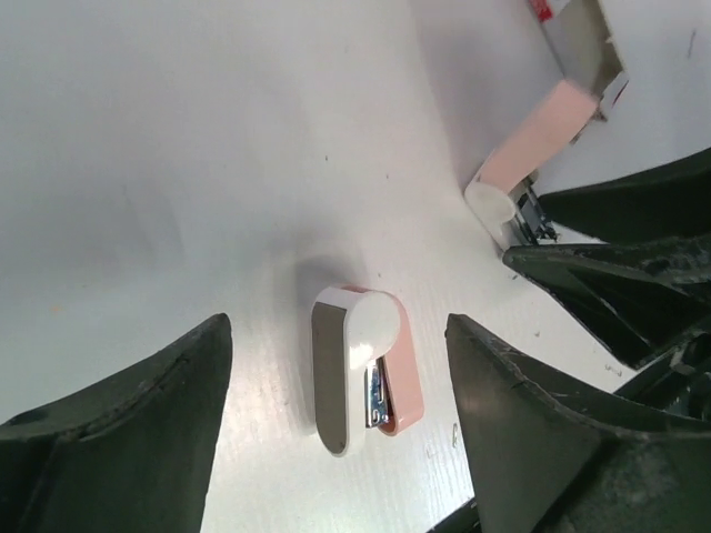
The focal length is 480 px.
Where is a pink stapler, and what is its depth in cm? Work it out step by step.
Location: (367, 380)
Opposite edges: (361, 288), (371, 427)
Apparent span = √((371 − 361)² + (427 − 288)²) = 139 px
Real span ≈ 5.4 cm
Distance from the camera = focal length × real span / apparent span = 480 × 5.4 / 139 = 18.6 cm
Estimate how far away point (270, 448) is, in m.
0.190
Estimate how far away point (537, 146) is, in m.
0.186
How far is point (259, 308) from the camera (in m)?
0.184
